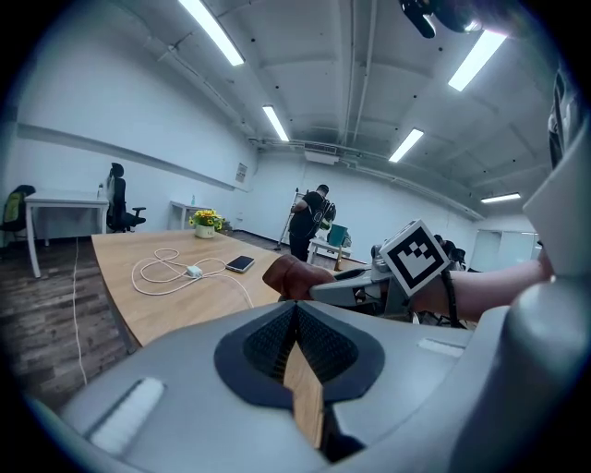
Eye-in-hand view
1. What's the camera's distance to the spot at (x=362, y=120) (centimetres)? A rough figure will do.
Approximately 249 centimetres
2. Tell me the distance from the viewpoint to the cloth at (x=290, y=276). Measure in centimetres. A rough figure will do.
Approximately 22 centimetres
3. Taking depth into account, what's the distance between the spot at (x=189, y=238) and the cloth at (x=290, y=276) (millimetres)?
Approximately 751 millimetres
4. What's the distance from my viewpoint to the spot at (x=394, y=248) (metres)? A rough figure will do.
Approximately 0.14 metres
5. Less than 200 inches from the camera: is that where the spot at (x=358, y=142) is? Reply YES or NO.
YES
